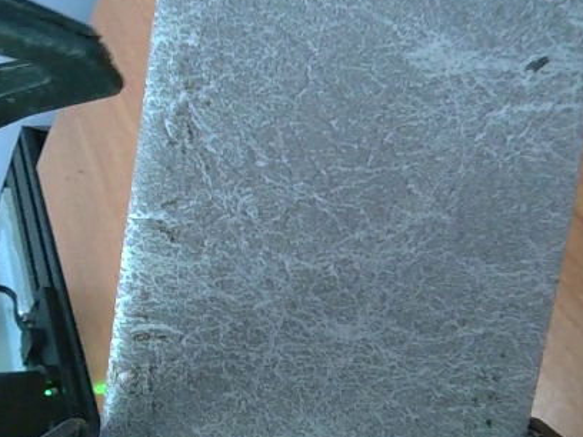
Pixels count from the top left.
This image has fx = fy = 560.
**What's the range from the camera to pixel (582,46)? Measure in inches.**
Roughly 3.1 inches from the viewpoint.

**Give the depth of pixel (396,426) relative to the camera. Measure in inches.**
Around 3.2 inches.

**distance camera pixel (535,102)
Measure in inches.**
3.1 inches.

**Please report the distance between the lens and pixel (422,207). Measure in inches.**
Roughly 3.1 inches from the viewpoint.

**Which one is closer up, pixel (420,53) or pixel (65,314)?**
Pixel (420,53) is closer.

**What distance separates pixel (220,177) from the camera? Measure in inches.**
The camera is 3.2 inches from pixel (220,177).

